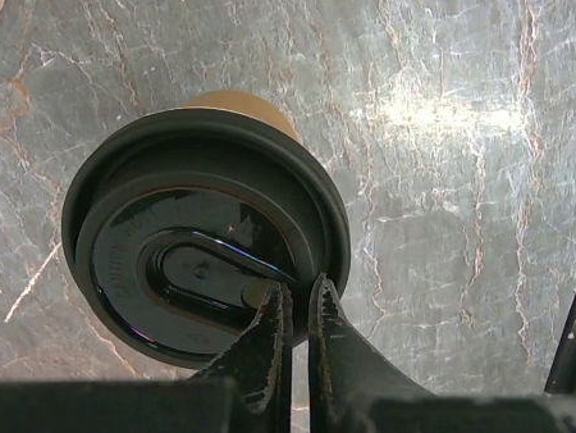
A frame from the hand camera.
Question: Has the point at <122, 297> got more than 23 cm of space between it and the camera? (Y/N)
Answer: N

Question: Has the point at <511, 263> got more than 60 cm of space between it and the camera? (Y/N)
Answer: N

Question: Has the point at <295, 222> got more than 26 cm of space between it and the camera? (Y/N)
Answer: N

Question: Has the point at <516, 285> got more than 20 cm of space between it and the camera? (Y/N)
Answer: Y

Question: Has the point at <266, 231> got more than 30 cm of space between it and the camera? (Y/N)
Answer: N

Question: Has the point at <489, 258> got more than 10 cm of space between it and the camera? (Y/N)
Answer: Y

